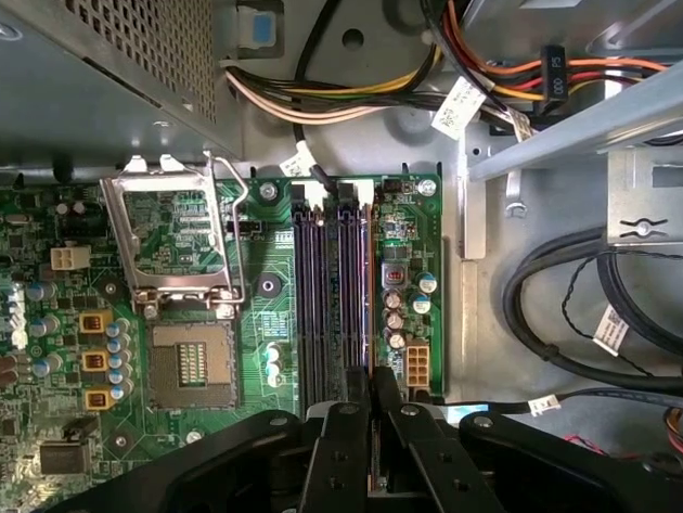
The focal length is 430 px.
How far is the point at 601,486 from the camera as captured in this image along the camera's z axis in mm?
80

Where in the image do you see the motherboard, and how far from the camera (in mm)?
(263,322), 201 mm

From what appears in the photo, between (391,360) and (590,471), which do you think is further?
(391,360)

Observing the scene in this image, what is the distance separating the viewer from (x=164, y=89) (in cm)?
11.7

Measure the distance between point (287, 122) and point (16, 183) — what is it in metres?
0.132

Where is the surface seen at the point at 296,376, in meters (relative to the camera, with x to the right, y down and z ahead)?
(-0.021, 0.057, 0.203)

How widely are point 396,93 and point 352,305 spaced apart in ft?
0.317

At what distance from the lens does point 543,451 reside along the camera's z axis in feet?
0.303

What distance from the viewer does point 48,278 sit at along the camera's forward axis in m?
0.199

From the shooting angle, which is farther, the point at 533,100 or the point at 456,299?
the point at 456,299

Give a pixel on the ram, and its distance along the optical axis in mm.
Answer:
(370, 312), 190 mm

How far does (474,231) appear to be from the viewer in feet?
0.661

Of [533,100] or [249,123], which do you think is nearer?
[533,100]

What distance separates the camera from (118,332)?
0.636 feet

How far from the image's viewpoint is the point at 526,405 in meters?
0.207

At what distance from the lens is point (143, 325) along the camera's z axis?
20.2 cm

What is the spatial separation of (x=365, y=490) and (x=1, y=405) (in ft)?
0.707

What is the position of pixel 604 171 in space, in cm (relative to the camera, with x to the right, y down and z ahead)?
(12.8, -4.1, 20.7)

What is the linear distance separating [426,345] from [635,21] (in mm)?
146
